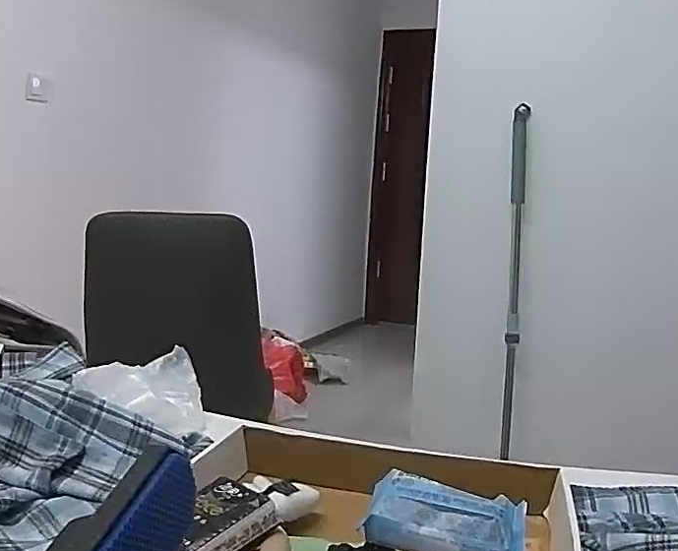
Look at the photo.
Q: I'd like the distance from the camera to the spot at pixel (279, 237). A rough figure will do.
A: Approximately 3.3 m.
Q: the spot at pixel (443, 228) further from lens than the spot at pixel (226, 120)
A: no
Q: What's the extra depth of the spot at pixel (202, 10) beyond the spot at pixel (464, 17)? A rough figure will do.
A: Roughly 1.0 m farther from the camera.
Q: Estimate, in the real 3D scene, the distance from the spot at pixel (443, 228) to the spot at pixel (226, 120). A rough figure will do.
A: They're about 1.6 m apart.
